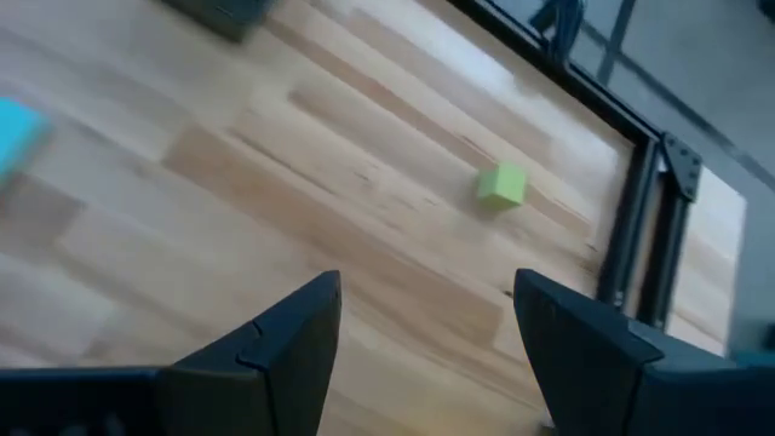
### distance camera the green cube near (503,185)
13.0 inches

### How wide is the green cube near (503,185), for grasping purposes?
1.6 inches

